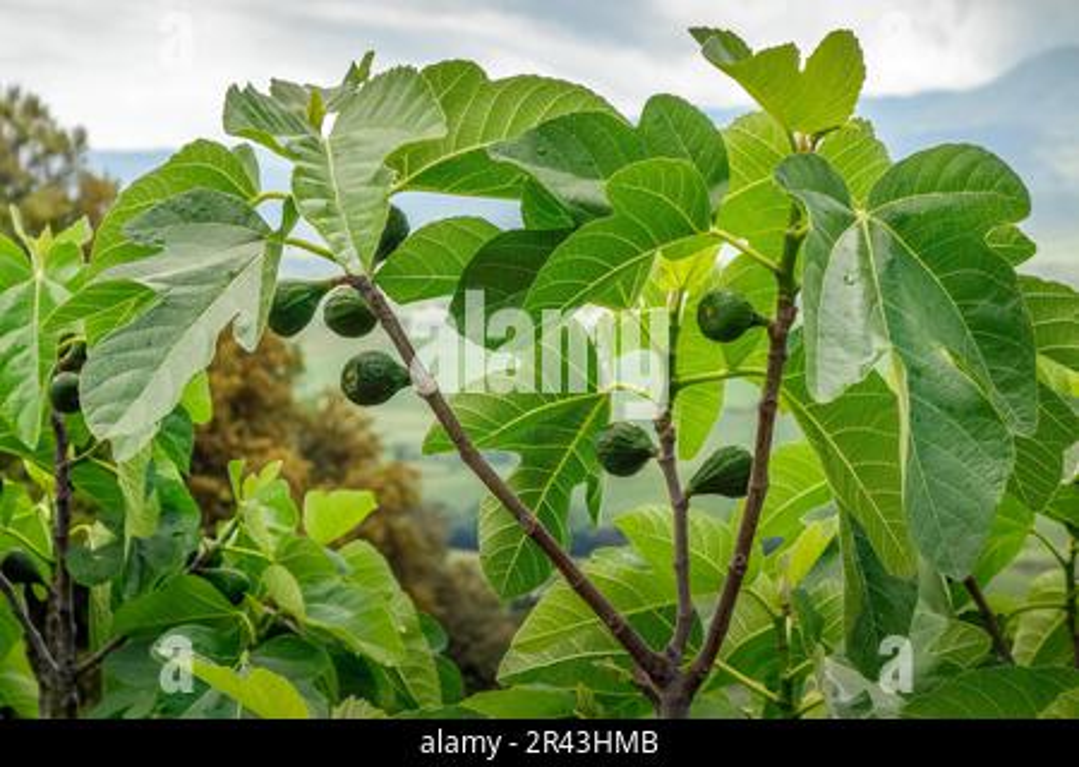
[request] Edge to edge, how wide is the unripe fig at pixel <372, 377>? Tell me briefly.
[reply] About 3 cm across.
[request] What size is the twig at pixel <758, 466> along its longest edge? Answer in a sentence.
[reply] It comes to about 30 cm.
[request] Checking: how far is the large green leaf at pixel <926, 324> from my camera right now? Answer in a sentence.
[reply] It's 137 cm away.
